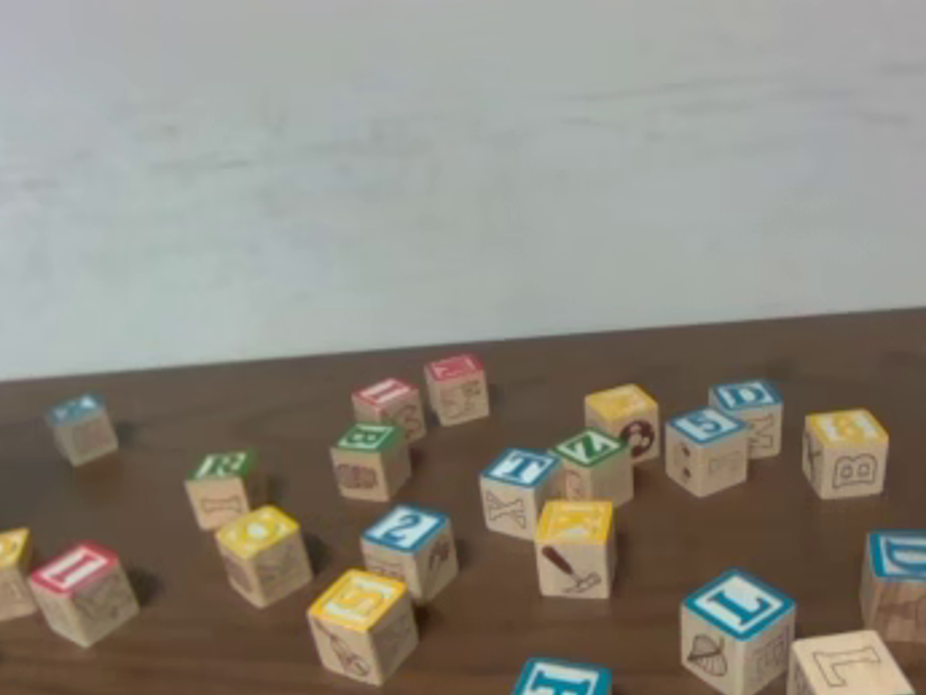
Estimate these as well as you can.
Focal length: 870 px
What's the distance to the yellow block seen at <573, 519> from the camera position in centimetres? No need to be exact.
Estimated at 37 cm.
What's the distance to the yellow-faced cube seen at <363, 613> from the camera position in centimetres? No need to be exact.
Estimated at 34 cm.
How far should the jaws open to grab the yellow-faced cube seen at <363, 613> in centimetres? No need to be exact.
I'd say 5 cm.
